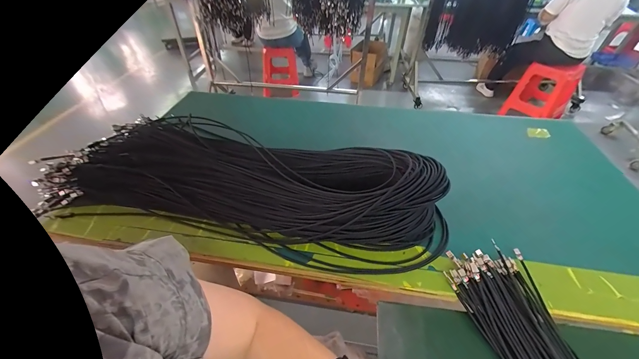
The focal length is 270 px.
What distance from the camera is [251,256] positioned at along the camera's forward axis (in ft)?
1.566

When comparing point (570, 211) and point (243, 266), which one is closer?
point (243, 266)

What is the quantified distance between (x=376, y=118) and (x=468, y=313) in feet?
2.343

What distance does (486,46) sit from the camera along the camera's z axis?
2237mm

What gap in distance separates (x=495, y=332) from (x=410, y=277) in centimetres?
13.1

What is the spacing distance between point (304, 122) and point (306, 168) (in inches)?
18.85

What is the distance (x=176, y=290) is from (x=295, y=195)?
281 millimetres

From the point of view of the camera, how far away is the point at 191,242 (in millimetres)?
506

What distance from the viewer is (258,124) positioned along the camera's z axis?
998 millimetres

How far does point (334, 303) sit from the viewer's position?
0.754 metres

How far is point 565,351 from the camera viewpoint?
0.375 metres

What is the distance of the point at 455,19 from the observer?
219.6 cm

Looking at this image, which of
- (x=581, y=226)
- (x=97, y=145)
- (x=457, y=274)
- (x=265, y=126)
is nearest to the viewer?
(x=457, y=274)

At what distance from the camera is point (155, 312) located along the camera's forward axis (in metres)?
0.223

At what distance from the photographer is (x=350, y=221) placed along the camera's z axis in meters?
0.444

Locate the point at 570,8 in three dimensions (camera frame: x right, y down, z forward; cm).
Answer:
(172.4, -117.1, 186.1)

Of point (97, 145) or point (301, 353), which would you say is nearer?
point (301, 353)

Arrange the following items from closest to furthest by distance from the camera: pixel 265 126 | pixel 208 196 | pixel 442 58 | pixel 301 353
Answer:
pixel 301 353, pixel 208 196, pixel 265 126, pixel 442 58

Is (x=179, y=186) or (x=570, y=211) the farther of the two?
(x=570, y=211)

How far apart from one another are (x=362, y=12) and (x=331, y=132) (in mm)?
1257

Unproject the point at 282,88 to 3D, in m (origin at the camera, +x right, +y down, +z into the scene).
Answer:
(-0.323, -0.792, 2.365)

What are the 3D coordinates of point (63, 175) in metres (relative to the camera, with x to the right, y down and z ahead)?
(-0.516, -0.008, 0.546)

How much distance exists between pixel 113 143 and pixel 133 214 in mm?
207
